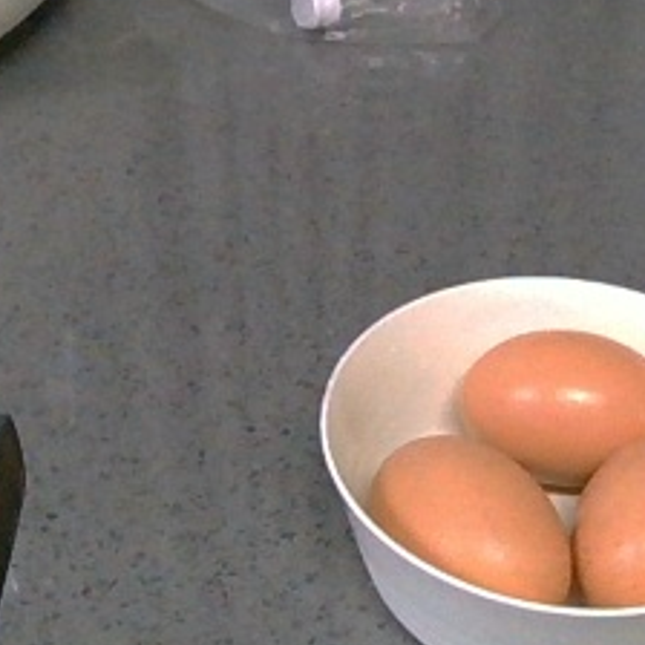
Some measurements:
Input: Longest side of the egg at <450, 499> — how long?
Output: Best guess, 5 centimeters.
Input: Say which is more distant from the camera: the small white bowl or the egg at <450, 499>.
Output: I think the small white bowl.
